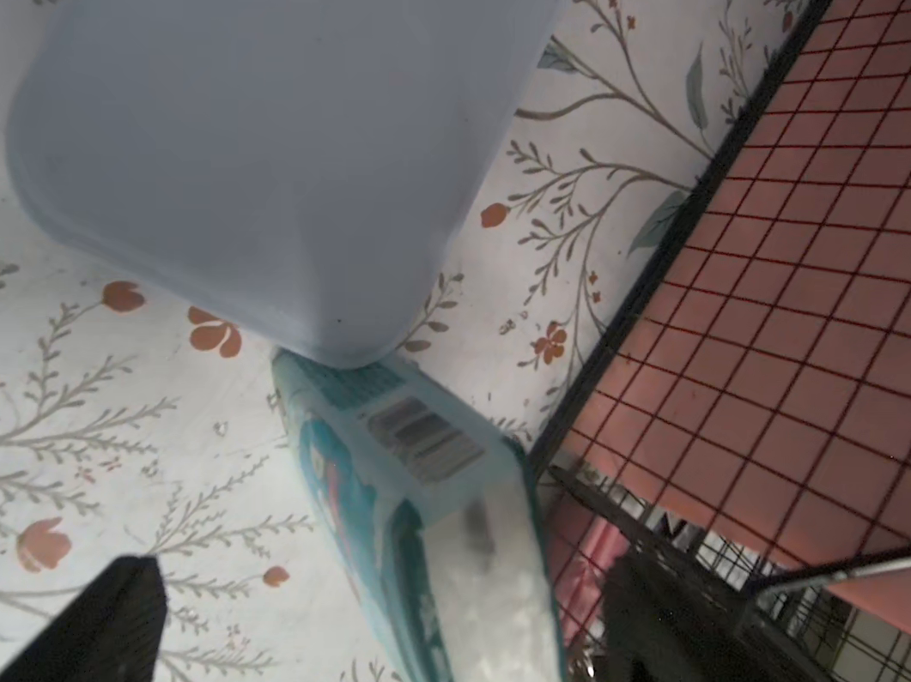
### Estimate how far from the lens the stray tissue packet near column 412, row 509 is. Use cm. Round it. Digits only.
9

### In the wrist camera image, what side-to-side and up-down translation aligns the tool tip with the stray tissue packet near column 412, row 509? Use cm. Round it. Digits only. Positive means right and up.
(1, 2)

